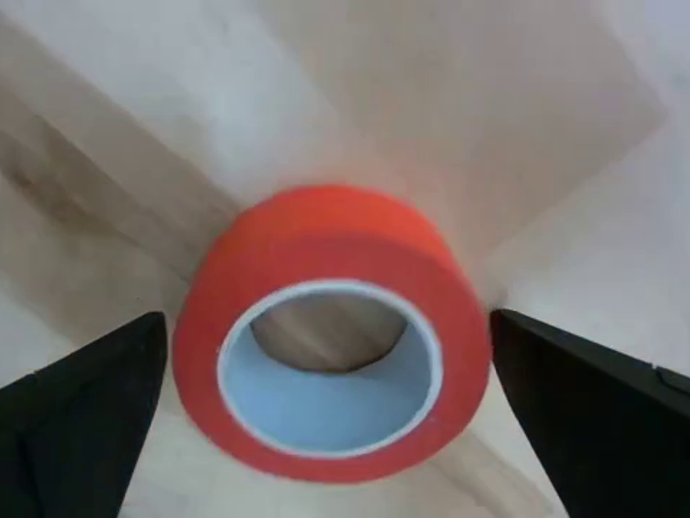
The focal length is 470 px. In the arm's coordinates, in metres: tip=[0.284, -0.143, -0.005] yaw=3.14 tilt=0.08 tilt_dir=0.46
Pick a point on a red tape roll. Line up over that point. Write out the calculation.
Red tape roll: pixel (327, 334)
Where the gripper would land: (342, 320)
Offset right in the image ≈ -0.004 m
Offset up in the image ≈ -0.005 m
Image right, in the arm's axes = (cos(yaw), sin(yaw)) = (cos(3.14), sin(3.14)) = (-1.000, 0.002)
Image up, in the arm's axes = (-sin(yaw), cos(yaw)) = (-0.002, -1.000)
Move = offset right × image right + offset up × image up = -0.004 × (-1.000, 0.002) + (-0.005) × (-0.002, -1.000) = (0.004, 0.005) m
New position = tip + move = (0.284, -0.143) + (0.004, 0.005) = (0.288, -0.138) m
Length of the move = √(0.004² + 0.005²) = 0.006 m
Already lined up (within 0.02 m)? 0.006 < 0.02, so yes
